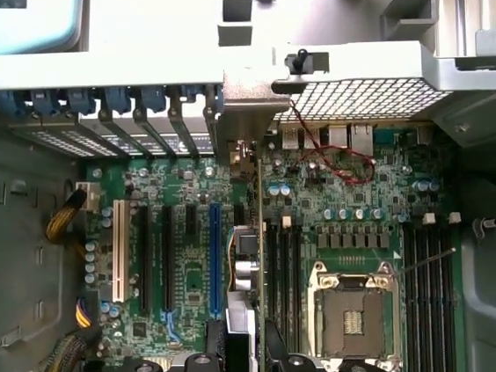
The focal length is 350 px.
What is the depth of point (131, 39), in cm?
33.4
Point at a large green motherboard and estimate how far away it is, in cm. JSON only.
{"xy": [326, 226], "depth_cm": 29.7}
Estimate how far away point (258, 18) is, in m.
0.327
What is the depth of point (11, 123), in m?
0.202
